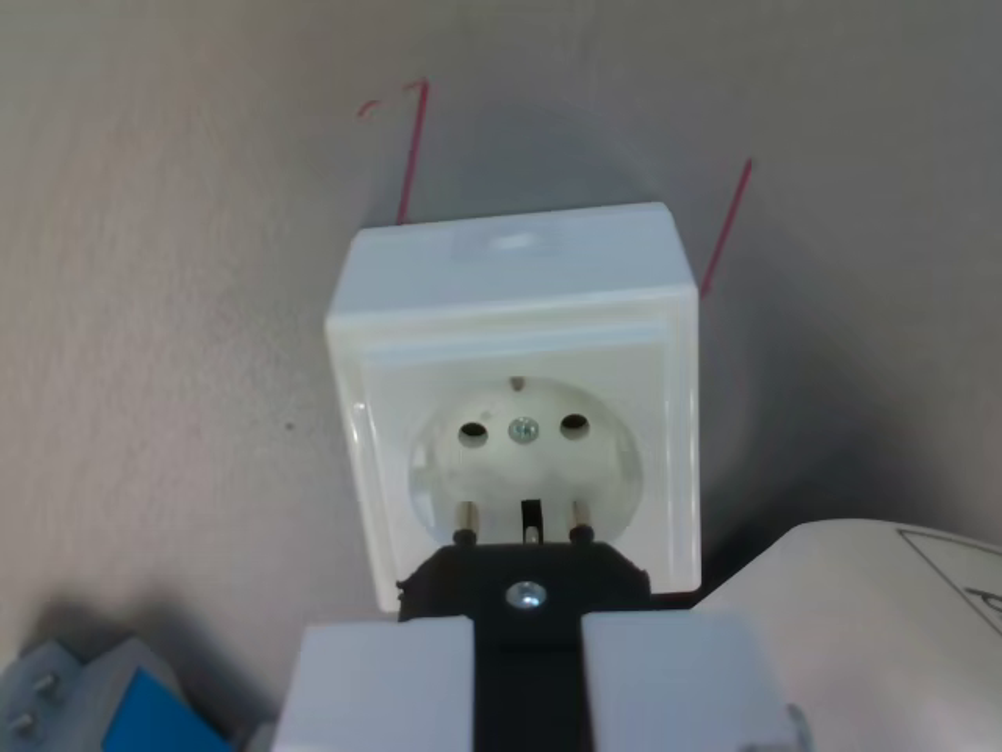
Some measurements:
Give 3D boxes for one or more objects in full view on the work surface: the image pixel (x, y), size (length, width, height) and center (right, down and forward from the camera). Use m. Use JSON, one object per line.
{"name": "white plastic object", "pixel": [493, 364], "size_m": [0.059, 0.058, 0.052], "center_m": [0.004, 0.003, 0.183]}

